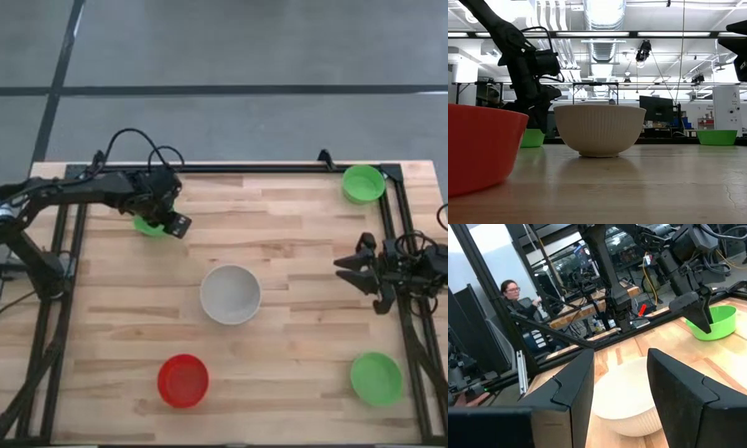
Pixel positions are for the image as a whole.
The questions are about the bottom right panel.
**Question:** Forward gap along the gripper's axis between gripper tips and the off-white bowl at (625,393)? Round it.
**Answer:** ~25 cm

